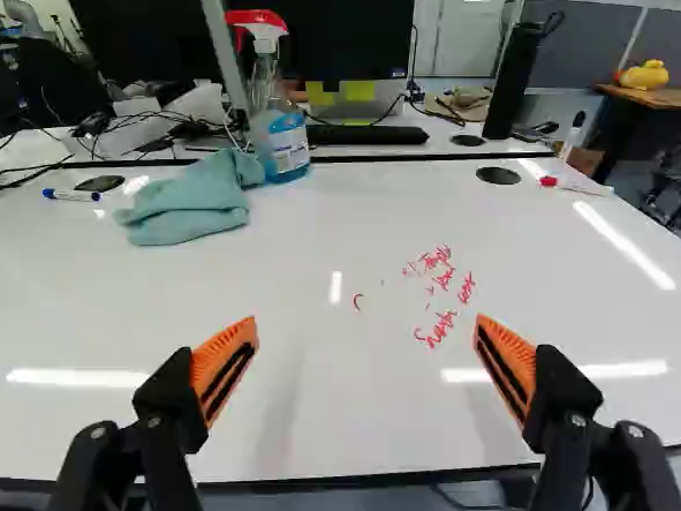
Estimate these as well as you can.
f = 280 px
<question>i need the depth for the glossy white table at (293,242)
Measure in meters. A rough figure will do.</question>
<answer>The camera is 0.41 meters from the glossy white table at (293,242).</answer>
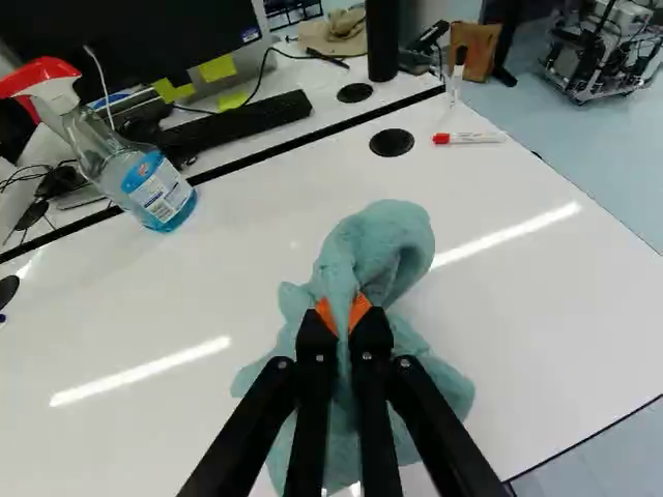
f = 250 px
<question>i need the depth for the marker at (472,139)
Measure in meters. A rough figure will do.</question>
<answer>The camera is 0.46 meters from the marker at (472,139).</answer>
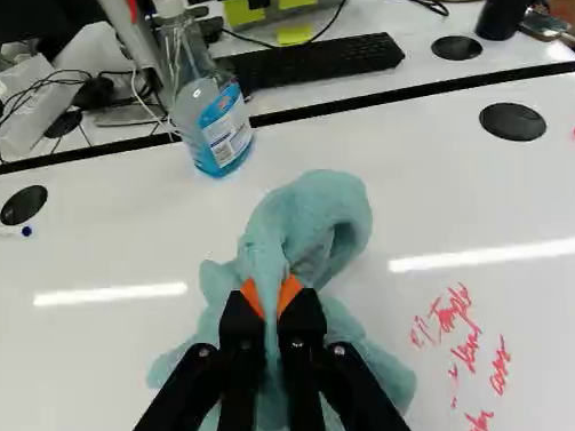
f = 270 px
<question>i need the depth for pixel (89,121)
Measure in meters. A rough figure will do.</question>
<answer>The camera is 0.57 meters from pixel (89,121).</answer>
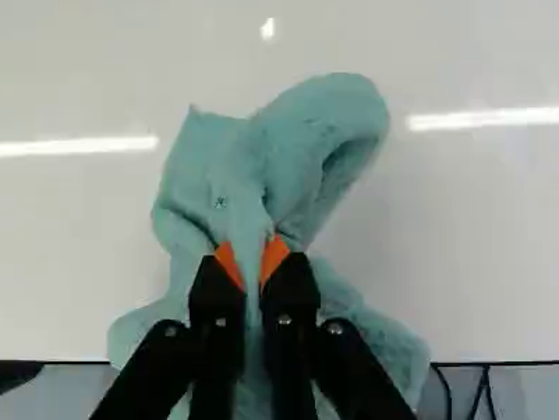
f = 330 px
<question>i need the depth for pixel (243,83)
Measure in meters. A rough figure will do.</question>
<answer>The camera is 0.29 meters from pixel (243,83).</answer>
